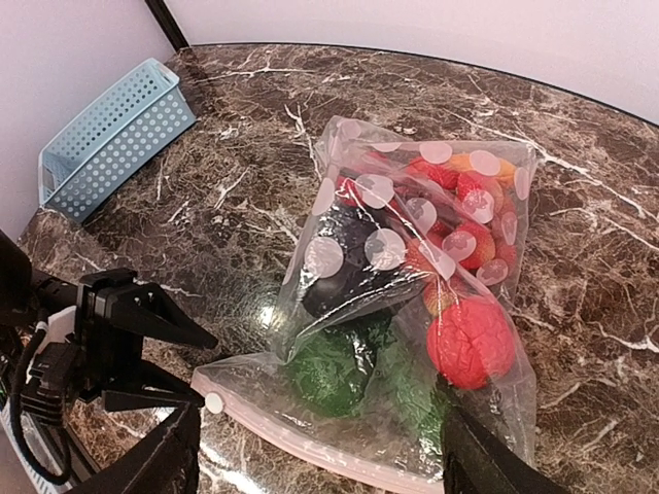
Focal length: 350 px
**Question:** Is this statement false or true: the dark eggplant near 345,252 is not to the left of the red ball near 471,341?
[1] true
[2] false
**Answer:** [2] false

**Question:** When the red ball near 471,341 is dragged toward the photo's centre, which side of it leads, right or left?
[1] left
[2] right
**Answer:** [1] left

